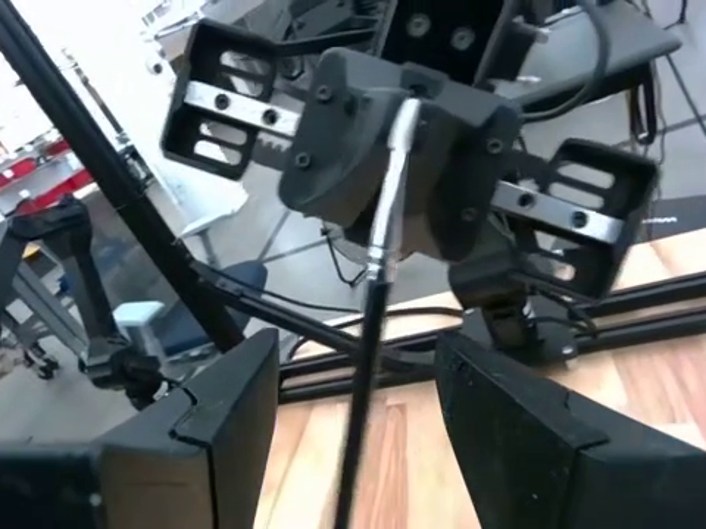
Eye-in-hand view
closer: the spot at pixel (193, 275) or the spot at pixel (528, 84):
spot at pixel (193, 275)
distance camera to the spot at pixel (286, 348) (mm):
808
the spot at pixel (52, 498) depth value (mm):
33
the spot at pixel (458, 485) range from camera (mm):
491
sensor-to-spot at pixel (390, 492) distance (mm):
513
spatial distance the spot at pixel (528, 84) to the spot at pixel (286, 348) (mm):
675
